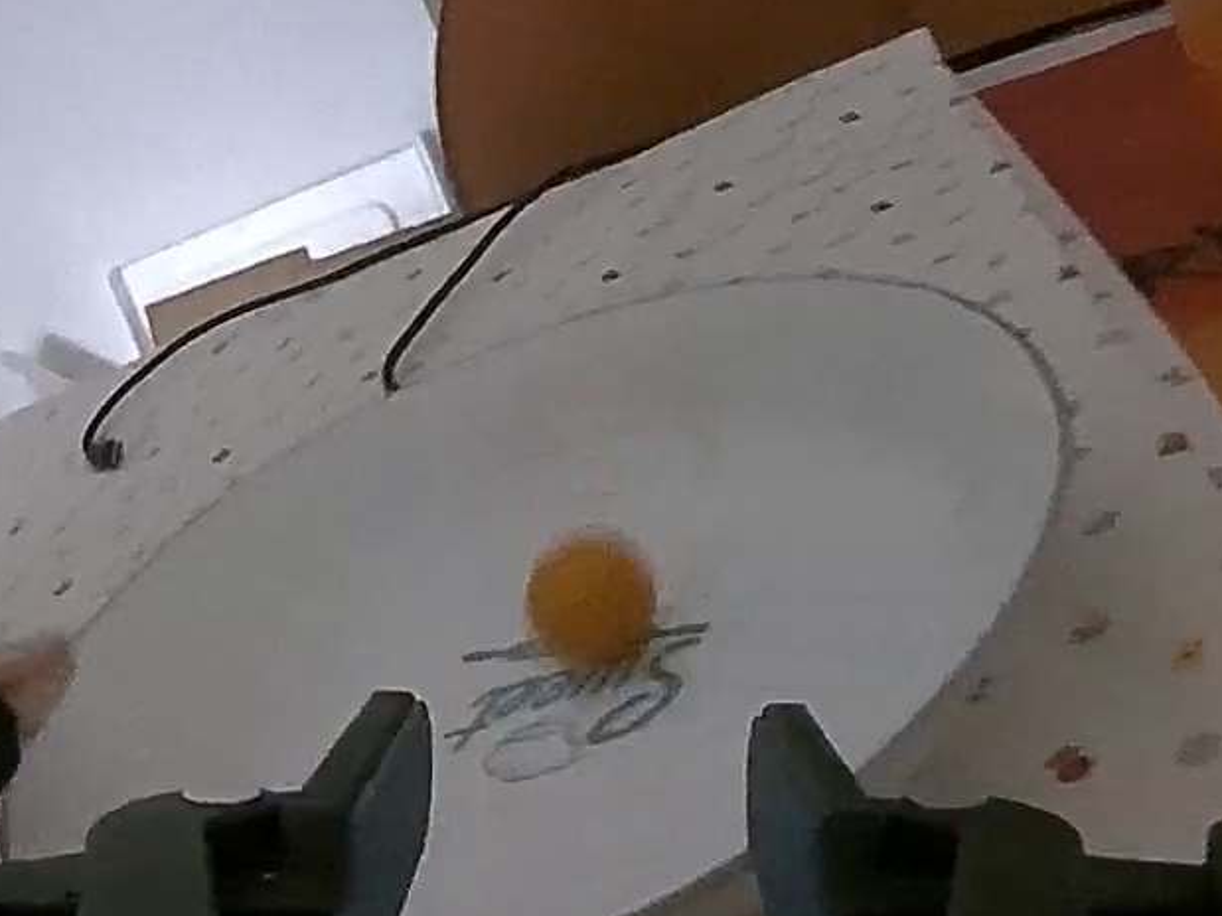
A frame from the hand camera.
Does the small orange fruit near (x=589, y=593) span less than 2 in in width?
Yes
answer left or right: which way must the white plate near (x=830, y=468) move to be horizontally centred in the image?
Left
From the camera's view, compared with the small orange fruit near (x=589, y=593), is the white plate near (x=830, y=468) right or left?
Right
